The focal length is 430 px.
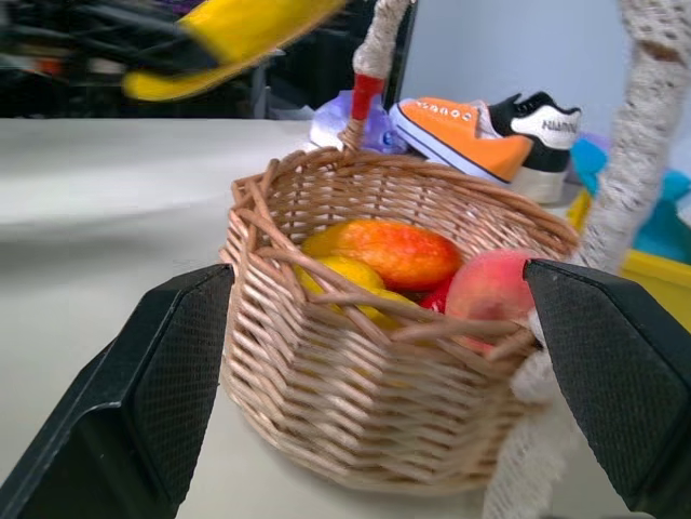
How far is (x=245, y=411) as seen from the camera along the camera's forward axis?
0.677 ft

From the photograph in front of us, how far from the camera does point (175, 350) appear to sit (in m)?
0.068

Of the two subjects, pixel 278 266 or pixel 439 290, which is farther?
pixel 439 290

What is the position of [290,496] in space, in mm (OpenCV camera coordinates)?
(-22, 107, 190)

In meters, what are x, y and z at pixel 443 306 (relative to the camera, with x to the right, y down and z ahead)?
(0.065, 0.031, 0.269)

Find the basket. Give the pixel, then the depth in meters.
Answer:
(368,399), 0.162 meters

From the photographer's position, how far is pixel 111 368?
2.34 inches

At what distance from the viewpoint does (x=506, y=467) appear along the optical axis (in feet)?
0.534

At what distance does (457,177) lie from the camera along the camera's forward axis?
1.022 feet

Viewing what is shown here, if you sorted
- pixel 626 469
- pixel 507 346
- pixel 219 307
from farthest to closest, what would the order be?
pixel 507 346 > pixel 219 307 > pixel 626 469

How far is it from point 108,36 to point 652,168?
0.233 metres

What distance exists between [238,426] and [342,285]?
0.358ft

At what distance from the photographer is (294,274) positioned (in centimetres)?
16.6

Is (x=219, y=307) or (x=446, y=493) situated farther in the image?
(x=446, y=493)

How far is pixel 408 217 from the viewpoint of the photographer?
32.9 cm

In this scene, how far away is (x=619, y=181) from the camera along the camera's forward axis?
0.396ft

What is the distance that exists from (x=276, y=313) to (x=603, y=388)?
12.3cm
